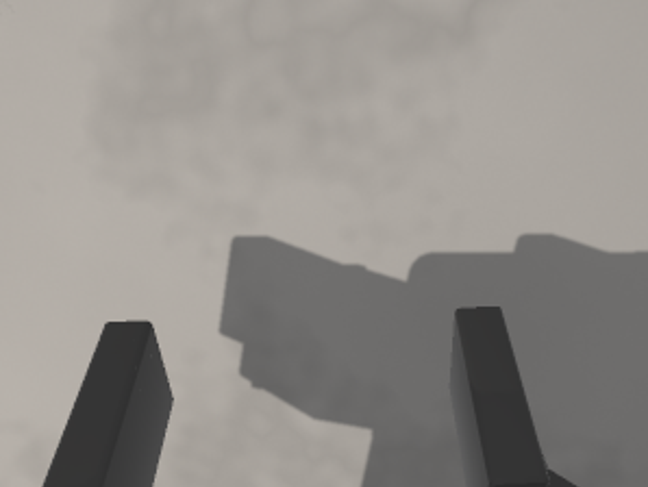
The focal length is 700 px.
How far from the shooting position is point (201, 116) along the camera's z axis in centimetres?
15.0

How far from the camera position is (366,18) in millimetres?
141

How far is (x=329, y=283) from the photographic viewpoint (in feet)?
0.509

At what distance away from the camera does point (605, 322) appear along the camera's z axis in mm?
150

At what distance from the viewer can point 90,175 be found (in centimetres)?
15.6

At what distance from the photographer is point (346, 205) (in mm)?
150

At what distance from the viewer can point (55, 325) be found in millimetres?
165

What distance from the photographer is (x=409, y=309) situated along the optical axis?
0.506 feet

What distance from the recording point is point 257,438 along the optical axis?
16.6 centimetres

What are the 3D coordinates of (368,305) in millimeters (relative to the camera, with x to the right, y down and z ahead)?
(10, 14, 155)
